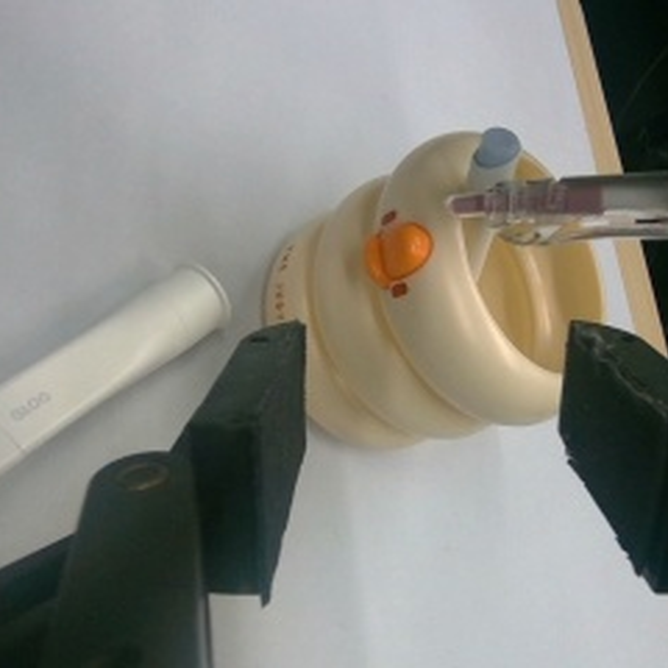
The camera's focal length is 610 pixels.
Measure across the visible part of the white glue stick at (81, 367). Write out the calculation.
Actual size ≈ 1.8 cm
Opposite edges: (67, 346), (102, 399)
Size in pixels = sqrt((102 - 67)^2 + (399 - 346)^2) = 64 px
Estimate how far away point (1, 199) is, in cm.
19.0
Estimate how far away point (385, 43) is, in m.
0.344
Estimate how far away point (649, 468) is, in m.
0.074
